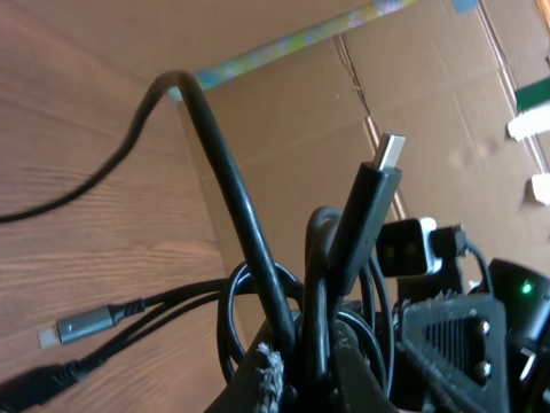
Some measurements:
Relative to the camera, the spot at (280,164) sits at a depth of 88.6 centimetres.
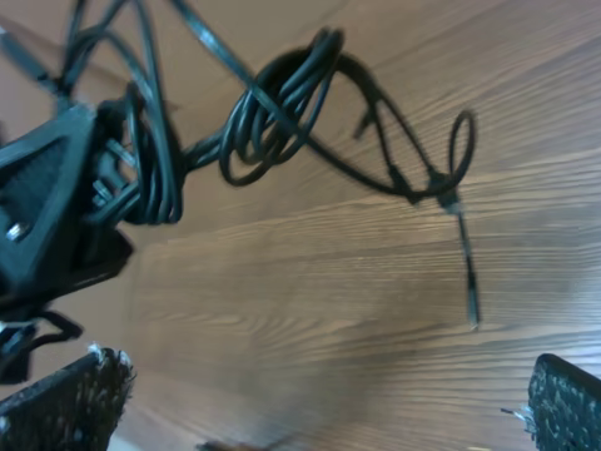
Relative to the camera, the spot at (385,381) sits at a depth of 46.1 centimetres.
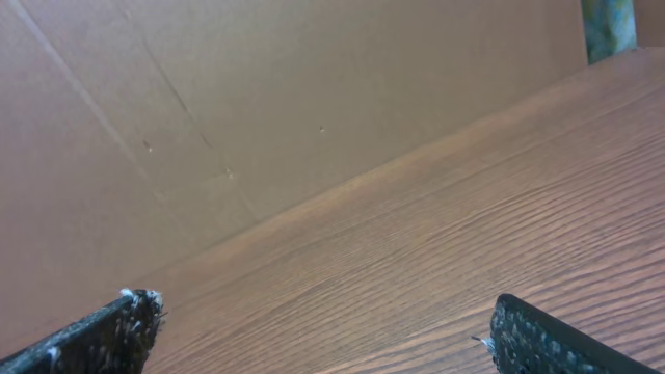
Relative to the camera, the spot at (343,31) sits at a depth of 54.4 centimetres.
